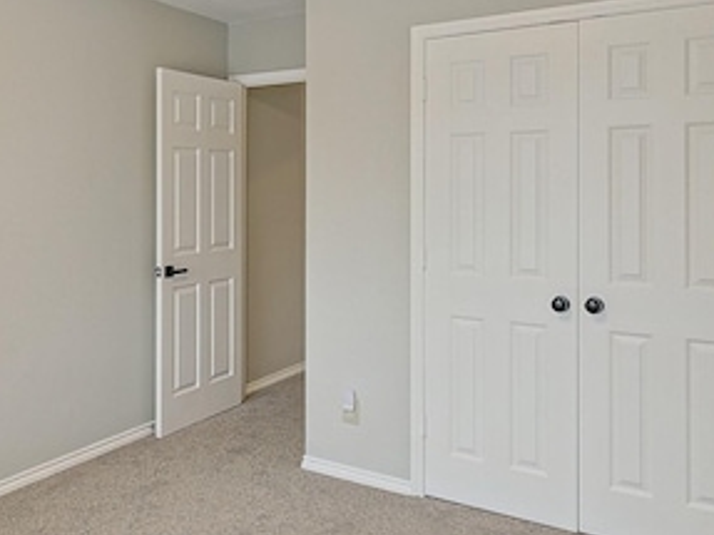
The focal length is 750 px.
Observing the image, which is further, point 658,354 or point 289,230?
point 289,230

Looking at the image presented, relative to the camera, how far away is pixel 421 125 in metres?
3.41

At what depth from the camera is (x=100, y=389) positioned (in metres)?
3.80

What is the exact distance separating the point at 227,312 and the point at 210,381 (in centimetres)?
43

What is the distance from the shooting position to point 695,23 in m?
2.96

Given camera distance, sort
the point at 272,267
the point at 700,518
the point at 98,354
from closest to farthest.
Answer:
the point at 700,518, the point at 98,354, the point at 272,267

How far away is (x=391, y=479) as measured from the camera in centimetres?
367

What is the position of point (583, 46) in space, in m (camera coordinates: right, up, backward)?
(0.85, 0.87, -3.13)

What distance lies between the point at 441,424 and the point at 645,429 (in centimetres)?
78

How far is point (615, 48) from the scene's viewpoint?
3079 millimetres

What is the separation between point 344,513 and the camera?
3348mm

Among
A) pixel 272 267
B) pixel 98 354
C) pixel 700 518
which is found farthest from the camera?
pixel 272 267

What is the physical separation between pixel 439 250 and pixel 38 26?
210cm

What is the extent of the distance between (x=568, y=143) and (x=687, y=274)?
24.8 inches

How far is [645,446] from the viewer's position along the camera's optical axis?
320 centimetres

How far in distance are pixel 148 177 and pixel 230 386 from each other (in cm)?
143

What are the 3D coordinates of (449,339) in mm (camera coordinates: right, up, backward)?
(366, -301, -3491)

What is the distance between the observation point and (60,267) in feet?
11.5

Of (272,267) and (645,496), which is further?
(272,267)

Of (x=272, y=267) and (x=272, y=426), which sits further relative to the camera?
(x=272, y=267)

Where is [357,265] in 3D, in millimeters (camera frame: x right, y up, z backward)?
(-23, 19, -3639)

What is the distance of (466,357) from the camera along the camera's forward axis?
11.4ft

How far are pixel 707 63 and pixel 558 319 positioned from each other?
3.57 feet
